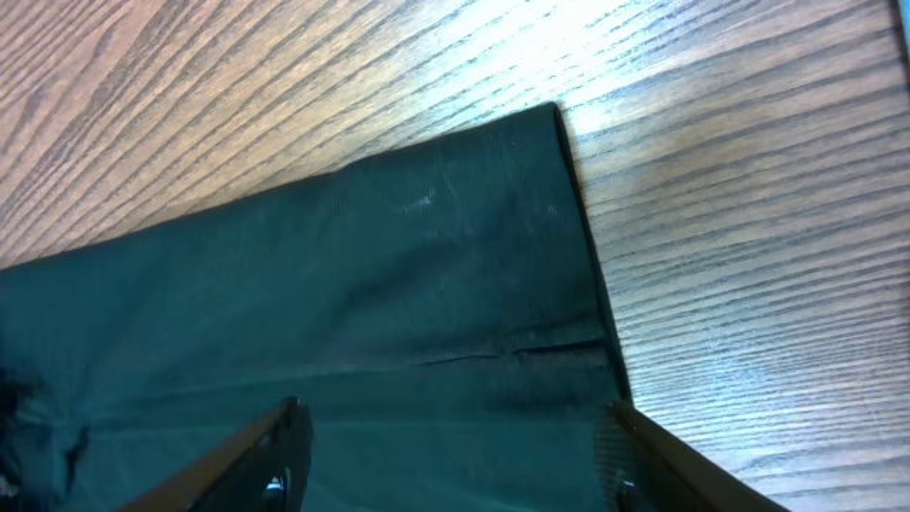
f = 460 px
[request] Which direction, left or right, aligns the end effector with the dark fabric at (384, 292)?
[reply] Hmm, left.
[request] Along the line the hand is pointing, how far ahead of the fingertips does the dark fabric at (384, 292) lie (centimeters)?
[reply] Something like 12.2 centimeters.
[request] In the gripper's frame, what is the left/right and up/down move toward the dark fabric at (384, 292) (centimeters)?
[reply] Move the gripper 3.3 centimeters left and 3.8 centimeters down.
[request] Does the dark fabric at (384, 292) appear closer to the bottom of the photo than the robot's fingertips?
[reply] No.
